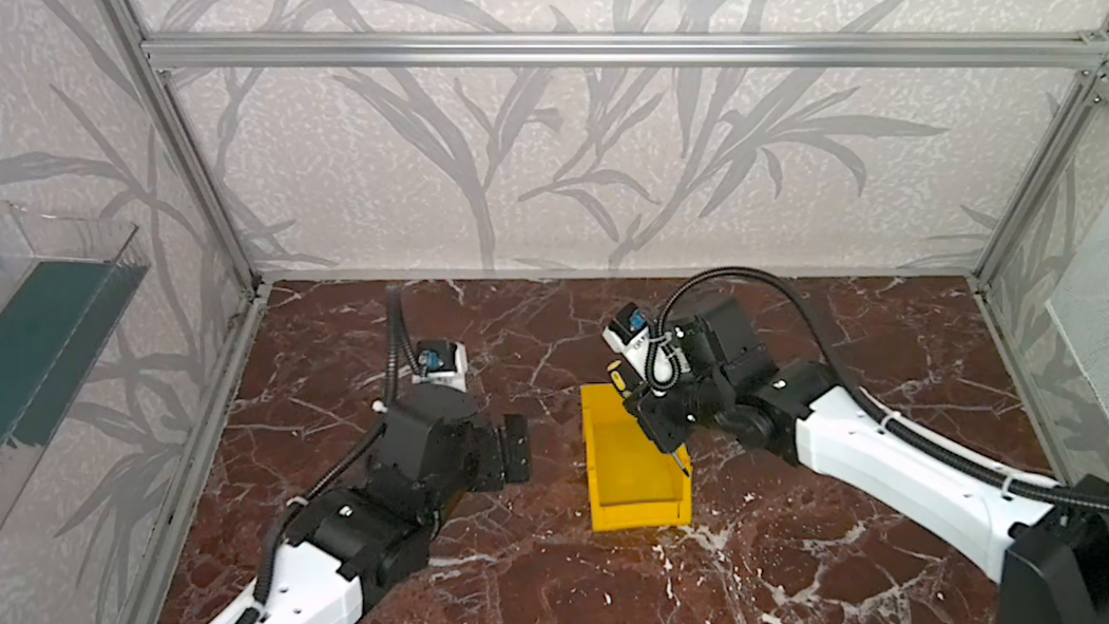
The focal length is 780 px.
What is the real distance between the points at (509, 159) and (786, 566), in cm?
66.2
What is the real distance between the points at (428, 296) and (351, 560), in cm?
72.1
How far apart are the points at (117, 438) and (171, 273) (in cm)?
24.8
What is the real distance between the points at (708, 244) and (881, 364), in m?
0.32
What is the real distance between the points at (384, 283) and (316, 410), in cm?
25.2
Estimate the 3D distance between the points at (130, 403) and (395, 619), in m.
0.44
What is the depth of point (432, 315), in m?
1.20
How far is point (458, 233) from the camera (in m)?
1.22
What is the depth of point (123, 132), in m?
0.96
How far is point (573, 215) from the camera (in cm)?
119.6
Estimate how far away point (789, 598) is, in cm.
90.8
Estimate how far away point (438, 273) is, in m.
1.25
